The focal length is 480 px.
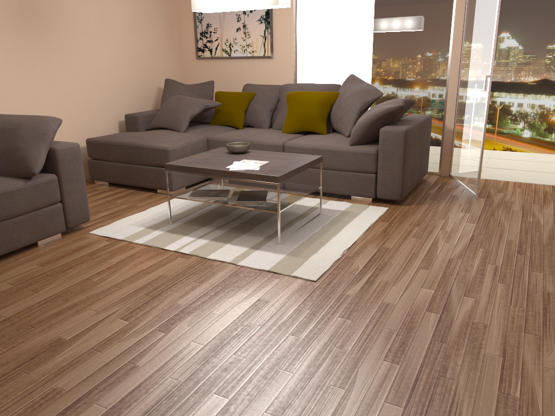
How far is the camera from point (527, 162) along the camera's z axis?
6.50 metres

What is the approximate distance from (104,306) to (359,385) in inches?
63.1

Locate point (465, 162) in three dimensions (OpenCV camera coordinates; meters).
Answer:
(2.07, -0.50, 5.29)

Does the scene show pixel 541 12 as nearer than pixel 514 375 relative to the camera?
No

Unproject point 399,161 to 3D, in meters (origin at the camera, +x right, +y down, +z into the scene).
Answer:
(1.16, -0.44, 4.58)

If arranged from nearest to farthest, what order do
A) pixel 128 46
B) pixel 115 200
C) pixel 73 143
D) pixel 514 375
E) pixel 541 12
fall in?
1. pixel 514 375
2. pixel 73 143
3. pixel 115 200
4. pixel 128 46
5. pixel 541 12

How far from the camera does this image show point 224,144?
5.45 meters

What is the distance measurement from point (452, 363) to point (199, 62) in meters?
5.88

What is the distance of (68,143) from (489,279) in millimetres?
3393

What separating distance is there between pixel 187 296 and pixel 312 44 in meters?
4.28

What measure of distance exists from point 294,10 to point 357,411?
17.6ft

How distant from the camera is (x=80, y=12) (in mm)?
5558

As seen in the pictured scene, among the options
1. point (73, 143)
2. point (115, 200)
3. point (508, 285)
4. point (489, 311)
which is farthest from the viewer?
point (115, 200)

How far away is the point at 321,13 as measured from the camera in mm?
6037

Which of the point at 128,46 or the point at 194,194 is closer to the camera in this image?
the point at 194,194

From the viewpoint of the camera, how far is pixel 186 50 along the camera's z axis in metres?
7.08

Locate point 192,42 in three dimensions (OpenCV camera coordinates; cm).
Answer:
(-123, -241, 699)

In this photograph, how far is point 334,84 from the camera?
19.1ft

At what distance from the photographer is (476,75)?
4943 mm

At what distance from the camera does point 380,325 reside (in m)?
2.65

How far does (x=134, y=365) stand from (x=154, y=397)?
281 millimetres

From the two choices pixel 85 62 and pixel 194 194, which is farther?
pixel 85 62

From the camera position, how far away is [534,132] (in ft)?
29.2
